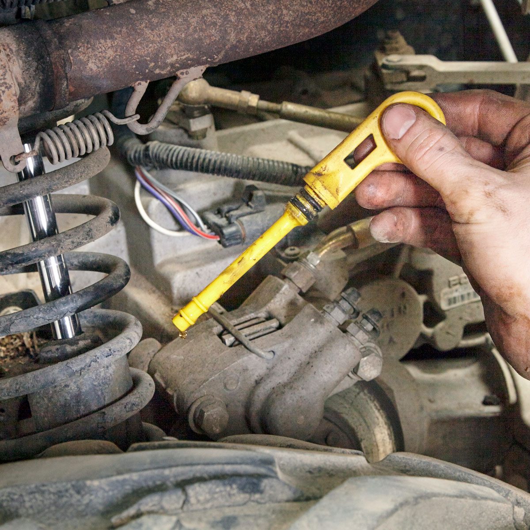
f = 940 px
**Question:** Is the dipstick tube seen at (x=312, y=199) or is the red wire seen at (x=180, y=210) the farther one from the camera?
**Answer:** The red wire.

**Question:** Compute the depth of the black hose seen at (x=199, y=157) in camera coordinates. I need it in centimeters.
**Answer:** Around 61 cm.

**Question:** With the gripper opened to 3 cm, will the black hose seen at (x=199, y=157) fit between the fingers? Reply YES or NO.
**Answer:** YES.

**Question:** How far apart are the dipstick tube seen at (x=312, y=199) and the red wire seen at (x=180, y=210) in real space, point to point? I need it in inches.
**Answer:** Around 6 in.

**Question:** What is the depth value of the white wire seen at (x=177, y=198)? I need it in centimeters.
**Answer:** Around 61 cm.

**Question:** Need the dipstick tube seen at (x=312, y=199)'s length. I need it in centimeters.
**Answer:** Around 17 cm.

